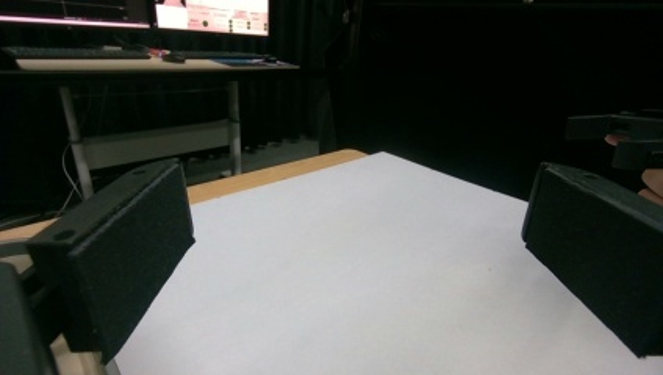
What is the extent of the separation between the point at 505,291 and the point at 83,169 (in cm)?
173.9

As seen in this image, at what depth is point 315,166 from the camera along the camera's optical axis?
70.0cm

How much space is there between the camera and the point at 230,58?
1.57m

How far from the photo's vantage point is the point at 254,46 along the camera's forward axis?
2.30 meters

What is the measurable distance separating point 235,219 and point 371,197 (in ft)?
0.72

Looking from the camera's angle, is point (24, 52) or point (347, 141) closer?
point (24, 52)

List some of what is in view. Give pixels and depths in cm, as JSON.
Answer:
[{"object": "distant monitor", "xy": [213, 14], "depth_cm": 163.8}]

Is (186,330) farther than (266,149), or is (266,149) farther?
(266,149)

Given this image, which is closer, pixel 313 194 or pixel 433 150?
pixel 313 194

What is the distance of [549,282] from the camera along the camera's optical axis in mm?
385

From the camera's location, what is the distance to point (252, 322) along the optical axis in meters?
0.30

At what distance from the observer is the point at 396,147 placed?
4.998ft

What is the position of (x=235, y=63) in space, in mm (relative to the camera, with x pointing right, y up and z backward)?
(-414, 537, -1457)

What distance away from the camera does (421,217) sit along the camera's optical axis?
1.652 feet

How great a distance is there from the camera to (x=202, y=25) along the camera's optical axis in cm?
162.4

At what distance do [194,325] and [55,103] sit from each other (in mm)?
1801

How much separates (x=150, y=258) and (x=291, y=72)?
1.44 meters

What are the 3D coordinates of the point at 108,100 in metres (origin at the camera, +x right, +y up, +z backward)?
(-1.251, 0.490, -1.891)
